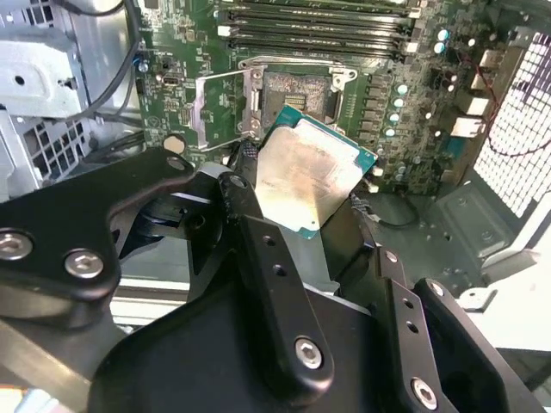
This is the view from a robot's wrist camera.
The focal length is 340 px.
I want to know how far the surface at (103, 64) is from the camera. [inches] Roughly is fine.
approximately 12 inches
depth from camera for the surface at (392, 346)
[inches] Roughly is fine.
approximately 3 inches
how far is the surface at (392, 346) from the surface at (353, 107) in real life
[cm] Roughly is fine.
approximately 27 centimeters
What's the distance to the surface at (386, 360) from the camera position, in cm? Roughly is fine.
approximately 7 centimeters
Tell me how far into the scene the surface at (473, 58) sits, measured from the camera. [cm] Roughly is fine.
approximately 28 centimeters
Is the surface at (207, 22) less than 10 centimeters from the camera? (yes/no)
no
